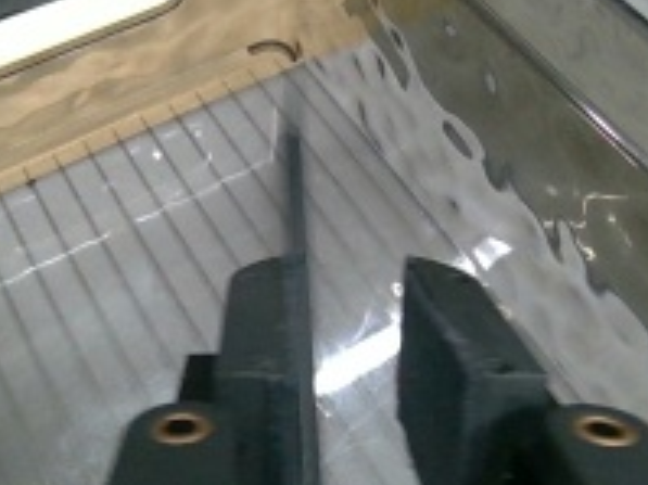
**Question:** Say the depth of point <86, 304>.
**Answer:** 19.9 cm

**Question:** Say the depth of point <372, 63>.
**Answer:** 21.1 cm

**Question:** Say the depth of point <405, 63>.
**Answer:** 19.7 cm

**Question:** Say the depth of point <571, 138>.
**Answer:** 15.5 cm

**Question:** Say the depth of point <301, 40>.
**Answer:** 24.3 cm

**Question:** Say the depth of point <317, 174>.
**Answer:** 22.4 cm

